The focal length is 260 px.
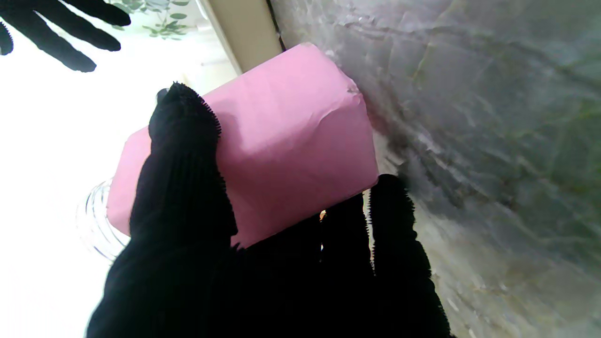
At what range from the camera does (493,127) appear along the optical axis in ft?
0.21

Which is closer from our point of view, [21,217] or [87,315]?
[87,315]

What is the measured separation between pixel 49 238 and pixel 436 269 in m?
0.57

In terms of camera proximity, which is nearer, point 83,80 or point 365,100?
point 365,100

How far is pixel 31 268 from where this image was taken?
39.7 cm

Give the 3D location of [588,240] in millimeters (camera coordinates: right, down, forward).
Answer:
(63, 14, 54)

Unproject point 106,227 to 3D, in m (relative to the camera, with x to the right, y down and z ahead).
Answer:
(-0.325, 0.095, 0.442)

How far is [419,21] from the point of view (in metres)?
0.07

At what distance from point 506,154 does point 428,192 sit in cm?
4.8

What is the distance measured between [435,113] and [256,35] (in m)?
0.16

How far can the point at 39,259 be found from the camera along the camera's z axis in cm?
40.6

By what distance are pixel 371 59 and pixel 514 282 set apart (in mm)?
93

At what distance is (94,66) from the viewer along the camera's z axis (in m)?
0.28

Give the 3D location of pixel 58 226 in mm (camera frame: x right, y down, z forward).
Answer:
(-410, 94, 441)

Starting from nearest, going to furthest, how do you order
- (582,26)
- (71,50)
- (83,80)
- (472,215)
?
(582,26)
(472,215)
(71,50)
(83,80)

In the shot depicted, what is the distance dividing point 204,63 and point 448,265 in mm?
796

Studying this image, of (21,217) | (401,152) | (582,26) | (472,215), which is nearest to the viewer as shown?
(582,26)

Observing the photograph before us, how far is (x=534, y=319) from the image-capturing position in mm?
83

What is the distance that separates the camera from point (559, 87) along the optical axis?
0.04 meters

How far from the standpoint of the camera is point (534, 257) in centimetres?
7.1

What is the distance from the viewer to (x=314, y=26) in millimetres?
137

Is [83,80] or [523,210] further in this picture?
[83,80]

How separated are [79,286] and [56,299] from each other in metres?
0.03
